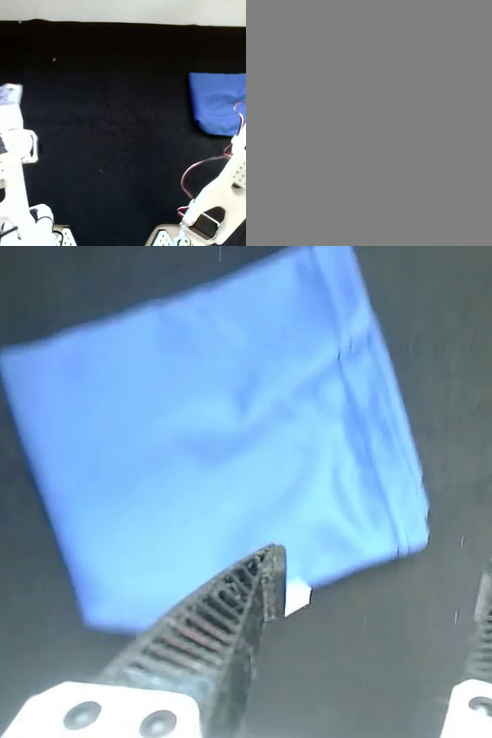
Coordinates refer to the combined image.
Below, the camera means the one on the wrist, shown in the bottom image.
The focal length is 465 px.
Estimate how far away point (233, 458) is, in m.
0.25
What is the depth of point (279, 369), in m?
0.25
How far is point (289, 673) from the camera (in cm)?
25.4
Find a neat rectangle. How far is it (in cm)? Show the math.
Position in the image: (213, 441)
Edge pixels: (45, 508), (396, 384)
Size in pixels = sqrt((396 - 45)^2 + (508 - 384)^2) = 372 px
Real size ≈ 19.6 cm
Depth = focal length * real size / size in pixels = 465 * 19.6 / 372 = 24.5 cm
